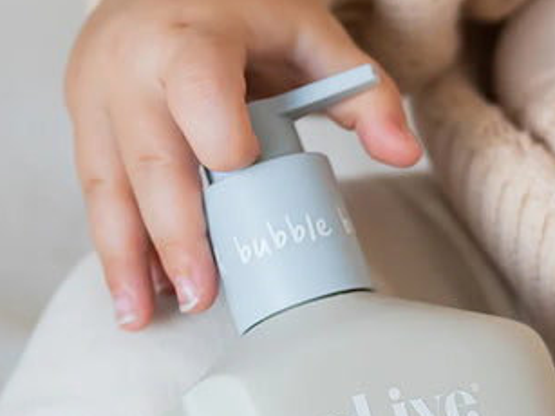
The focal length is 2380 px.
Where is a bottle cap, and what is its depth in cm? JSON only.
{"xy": [286, 210], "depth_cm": 52.3}
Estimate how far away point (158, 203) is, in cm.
56.0
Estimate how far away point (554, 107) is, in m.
0.610
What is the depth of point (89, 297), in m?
0.600
